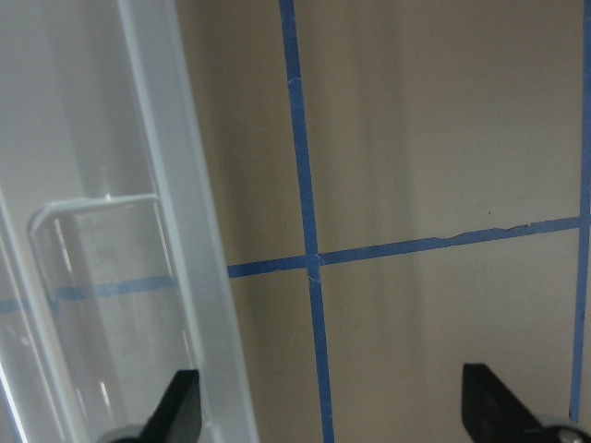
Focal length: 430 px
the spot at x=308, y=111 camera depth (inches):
12.3
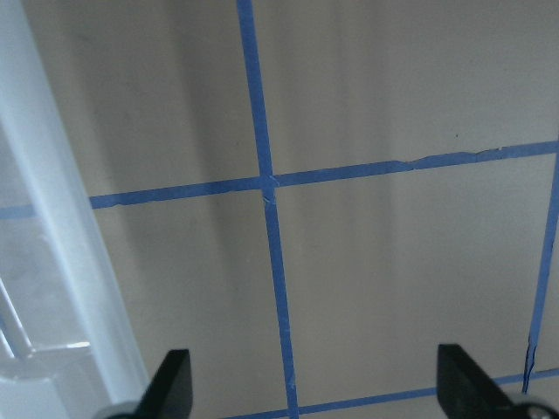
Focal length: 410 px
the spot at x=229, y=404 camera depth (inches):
15.5
